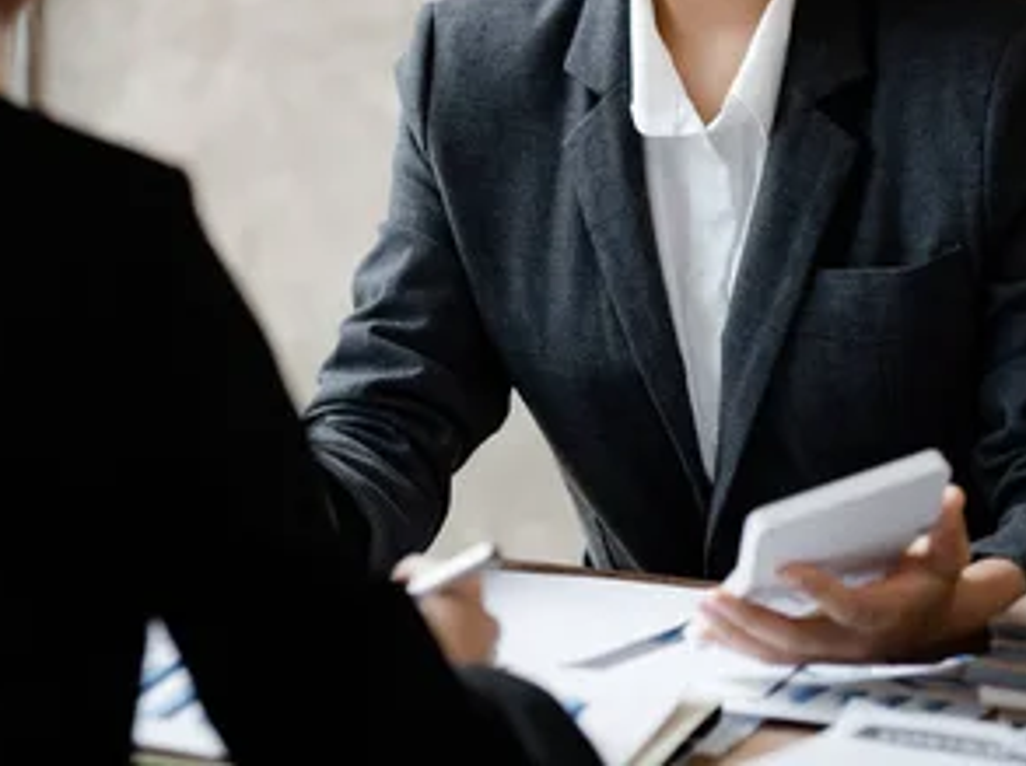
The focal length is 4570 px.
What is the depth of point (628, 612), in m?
2.809
